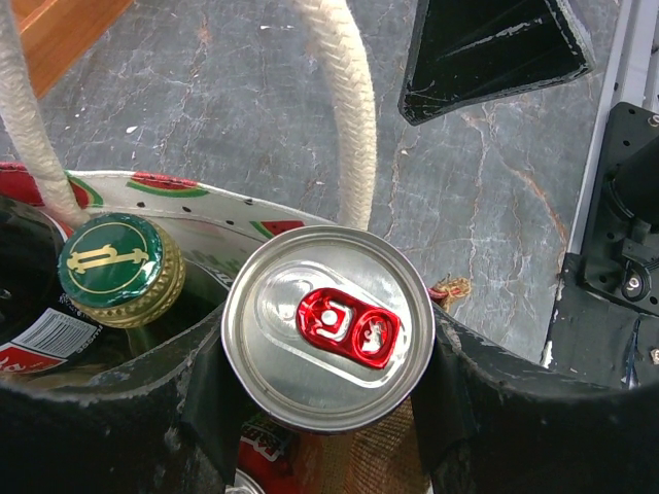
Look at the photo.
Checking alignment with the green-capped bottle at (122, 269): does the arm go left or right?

left

